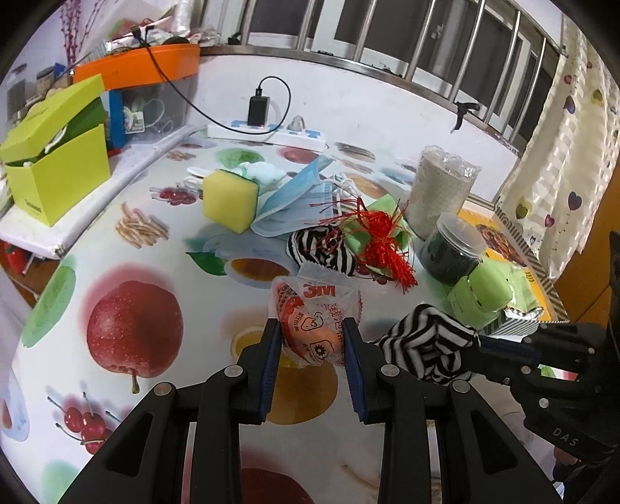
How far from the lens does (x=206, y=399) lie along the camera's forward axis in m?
0.061

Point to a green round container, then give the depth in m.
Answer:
(483, 297), 0.172 m

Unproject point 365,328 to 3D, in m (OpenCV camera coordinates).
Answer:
(0.047, 0.054, 0.188)

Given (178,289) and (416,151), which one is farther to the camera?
(416,151)

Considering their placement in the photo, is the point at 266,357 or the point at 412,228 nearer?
the point at 266,357

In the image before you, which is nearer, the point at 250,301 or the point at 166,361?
the point at 166,361

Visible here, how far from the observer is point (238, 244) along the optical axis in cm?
22.3

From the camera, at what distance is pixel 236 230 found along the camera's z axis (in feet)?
0.760

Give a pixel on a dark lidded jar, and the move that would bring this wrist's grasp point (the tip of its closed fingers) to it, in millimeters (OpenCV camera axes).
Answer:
(452, 248), offset (154, -51, 92)

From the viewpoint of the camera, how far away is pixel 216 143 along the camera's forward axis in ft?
1.314

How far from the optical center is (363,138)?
0.548 m

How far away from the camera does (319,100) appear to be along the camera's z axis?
0.483m

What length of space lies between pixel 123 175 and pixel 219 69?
367 mm

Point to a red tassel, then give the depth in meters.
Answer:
(382,244), 0.219 meters

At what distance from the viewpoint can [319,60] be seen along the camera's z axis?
409mm

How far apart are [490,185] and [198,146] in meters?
0.849

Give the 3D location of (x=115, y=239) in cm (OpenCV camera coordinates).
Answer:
(-19.1, -2.4, 17.8)

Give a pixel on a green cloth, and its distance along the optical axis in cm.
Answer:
[388, 211], 21.7 cm

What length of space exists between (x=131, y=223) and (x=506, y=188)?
97.0 cm

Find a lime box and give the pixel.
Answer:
(58, 171)

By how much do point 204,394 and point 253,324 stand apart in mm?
107

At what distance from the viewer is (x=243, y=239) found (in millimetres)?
230

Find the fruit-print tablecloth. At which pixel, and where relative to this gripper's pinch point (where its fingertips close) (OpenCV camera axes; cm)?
[163, 271], offset (-12.4, -2.7, 4.7)
